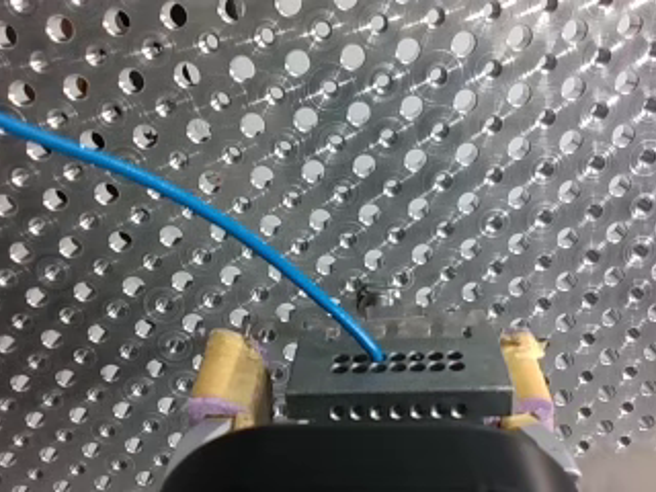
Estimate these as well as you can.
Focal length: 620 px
What's the depth of the table @ (591,154) in this frame?
[A] 411 mm
[B] 255 mm
=> B
depth from camera for the spot at (103,208)
[A] 34 mm
[B] 265 mm
[C] 68 mm
[D] 134 mm
=> B
what is distance of the spot at (240,179) to the camera
[A] 259 mm
[B] 142 mm
=> A
Which one is deeper in the image, the spot at (25,197) or the spot at (636,458)?
[A] the spot at (25,197)
[B] the spot at (636,458)
=> B
How far off is the spot at (95,230) from whoever took this picture?
[A] 269 mm
[B] 504 mm
=> A
Check whether the distance from the camera to the spot at (599,50) is below 100 mm.
[A] Yes
[B] No
=> B
If you stretched a string from the spot at (95,230) straight to the table @ (591,154), how long would it be?
[A] 345 mm
[B] 212 mm
[C] 561 mm
[D] 913 mm
=> B
Can you tell how far the spot at (636,121) is from the camera?
[A] 250 mm
[B] 424 mm
=> A
